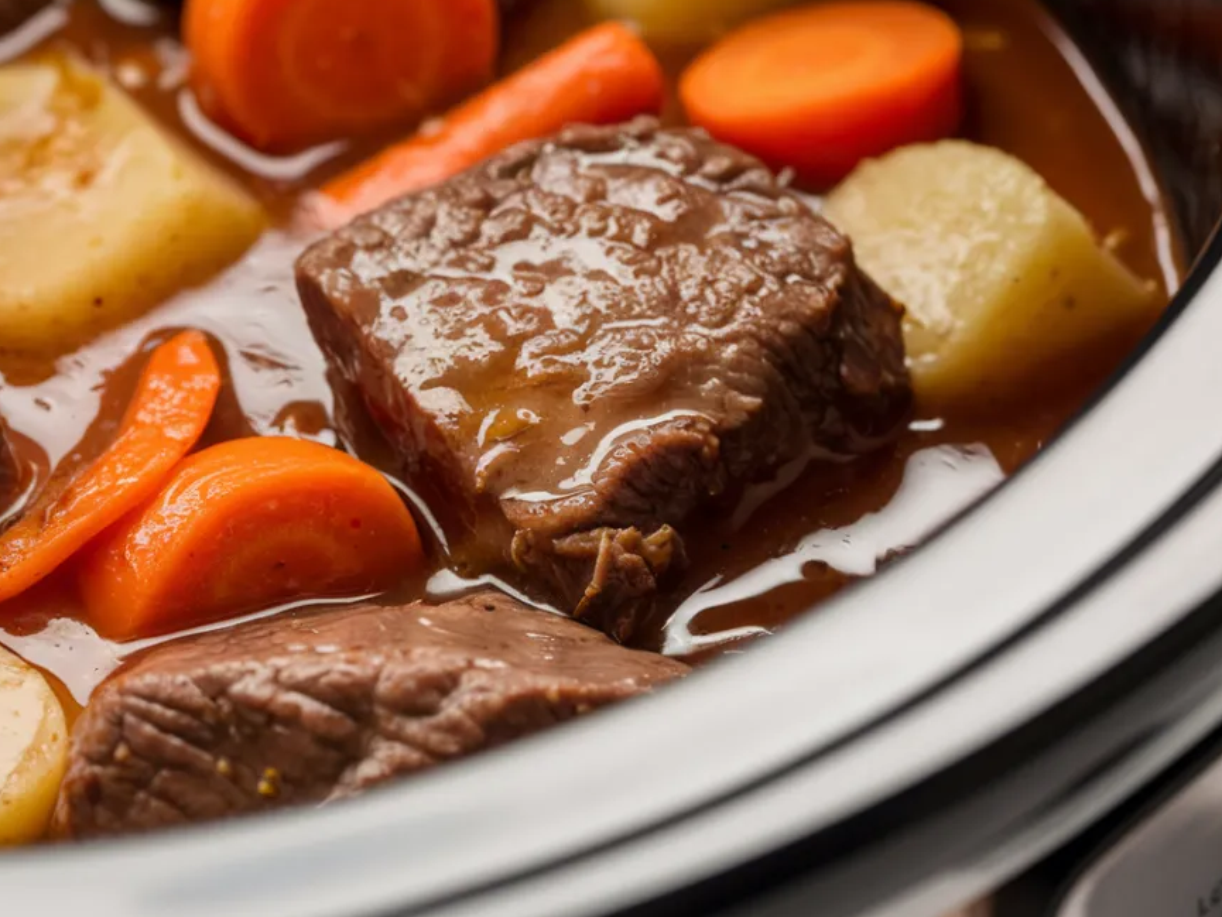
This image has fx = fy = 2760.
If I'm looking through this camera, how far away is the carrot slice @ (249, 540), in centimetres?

Estimated at 26.2 cm.

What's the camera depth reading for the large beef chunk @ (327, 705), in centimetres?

Estimated at 22.3 cm.

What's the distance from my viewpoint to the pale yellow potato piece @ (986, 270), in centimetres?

Maybe 28.4 cm.

